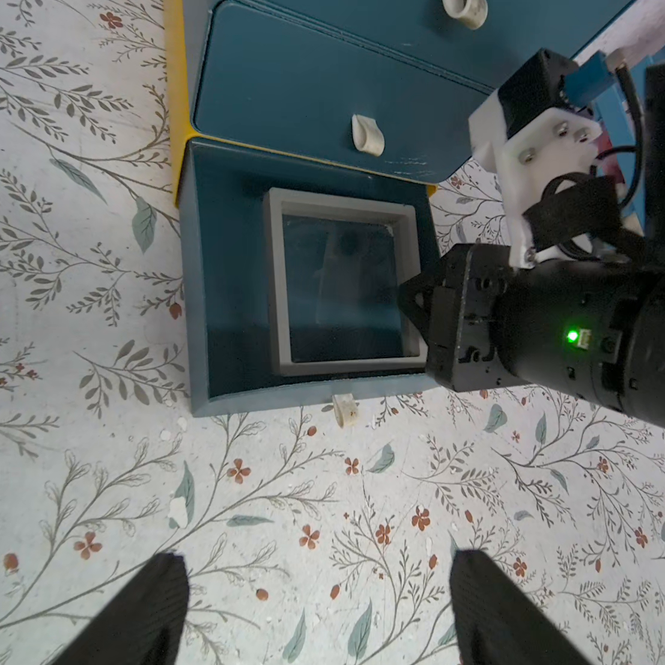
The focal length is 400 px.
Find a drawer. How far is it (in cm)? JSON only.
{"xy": [287, 83], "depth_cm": 20.1}
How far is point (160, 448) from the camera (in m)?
0.239
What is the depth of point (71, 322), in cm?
23.8
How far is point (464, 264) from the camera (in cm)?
18.5
